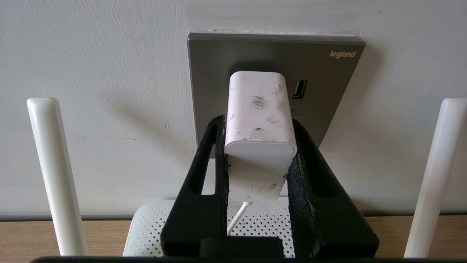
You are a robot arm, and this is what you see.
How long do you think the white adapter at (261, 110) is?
6.8 cm.
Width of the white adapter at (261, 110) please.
2.9 cm.
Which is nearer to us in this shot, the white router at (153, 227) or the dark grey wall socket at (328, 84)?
The dark grey wall socket.
